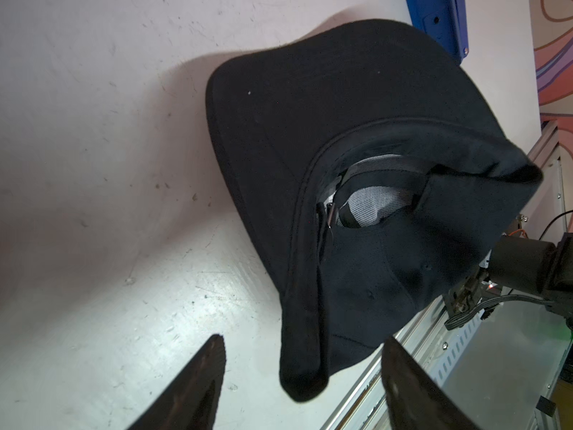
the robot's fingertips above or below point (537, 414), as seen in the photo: above
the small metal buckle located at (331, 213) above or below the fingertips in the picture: above
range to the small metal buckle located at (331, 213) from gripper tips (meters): 0.078
